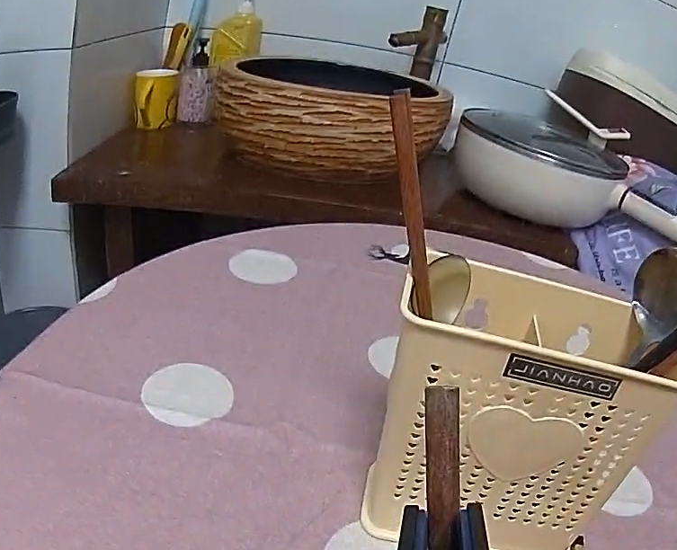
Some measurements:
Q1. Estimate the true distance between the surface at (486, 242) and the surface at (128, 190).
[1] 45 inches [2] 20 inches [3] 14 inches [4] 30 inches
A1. 2

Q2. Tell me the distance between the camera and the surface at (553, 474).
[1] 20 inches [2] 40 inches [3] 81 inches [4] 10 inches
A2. 4

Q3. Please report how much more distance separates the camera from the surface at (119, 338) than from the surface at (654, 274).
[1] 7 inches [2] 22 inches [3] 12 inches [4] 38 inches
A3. 1

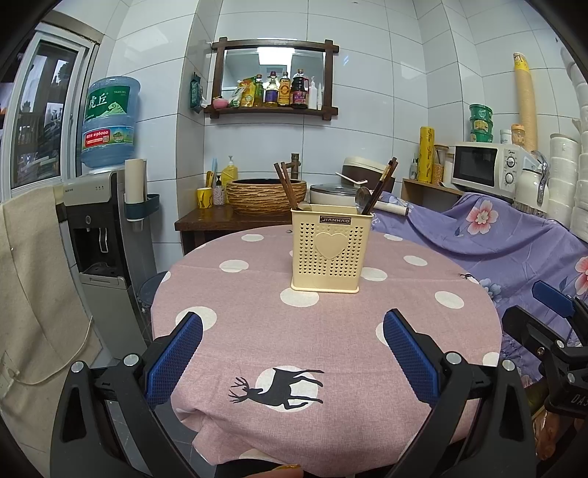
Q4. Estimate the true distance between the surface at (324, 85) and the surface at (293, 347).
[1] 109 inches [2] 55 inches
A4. 2

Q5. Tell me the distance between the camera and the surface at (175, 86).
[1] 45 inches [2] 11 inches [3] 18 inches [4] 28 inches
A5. 4

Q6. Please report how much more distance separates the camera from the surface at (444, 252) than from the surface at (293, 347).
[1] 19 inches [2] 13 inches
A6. 1

